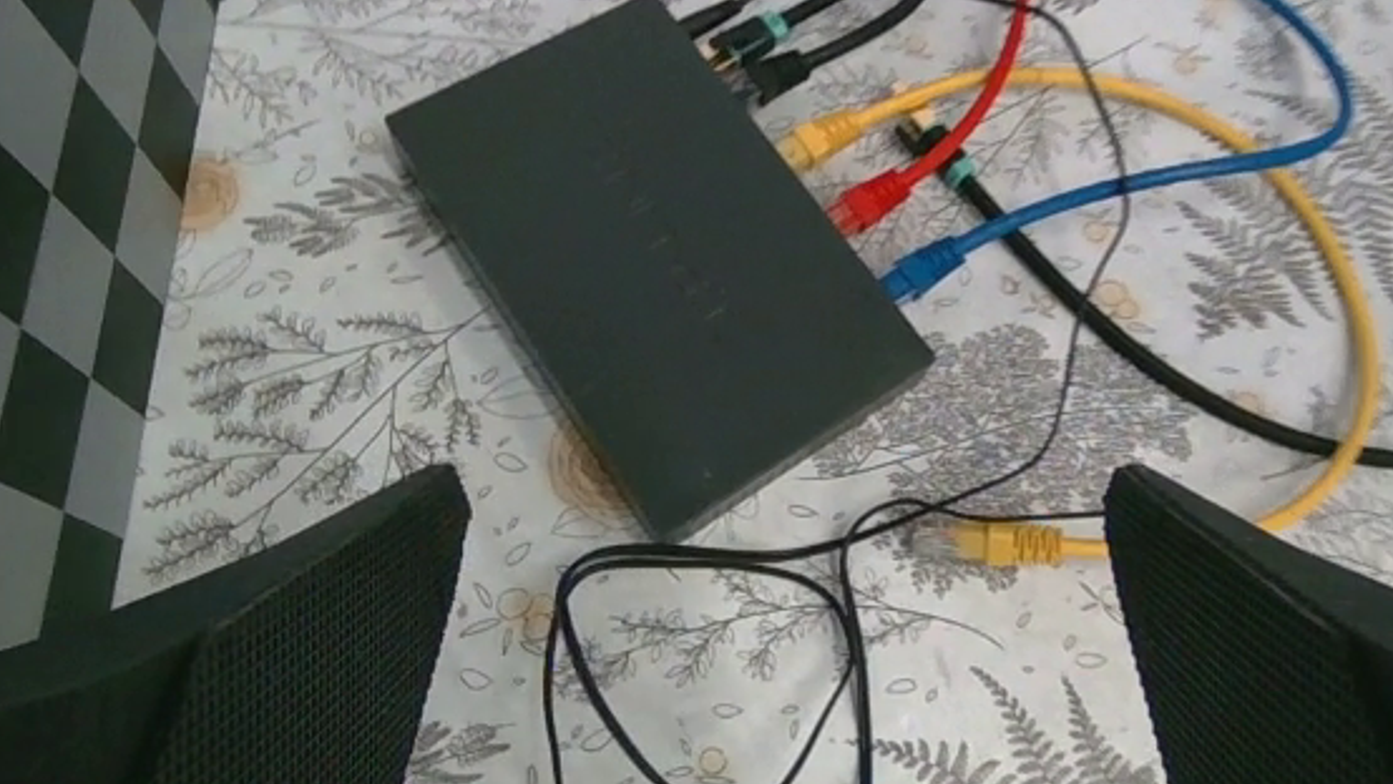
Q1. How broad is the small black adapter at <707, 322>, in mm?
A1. About 99 mm

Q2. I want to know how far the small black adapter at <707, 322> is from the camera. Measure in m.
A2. About 0.324 m

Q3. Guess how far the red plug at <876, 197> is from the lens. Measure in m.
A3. About 0.356 m

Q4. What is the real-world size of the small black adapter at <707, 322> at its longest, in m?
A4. About 0.157 m

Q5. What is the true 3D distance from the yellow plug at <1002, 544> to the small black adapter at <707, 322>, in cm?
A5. About 10.9 cm

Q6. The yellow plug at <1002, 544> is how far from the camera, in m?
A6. About 0.320 m

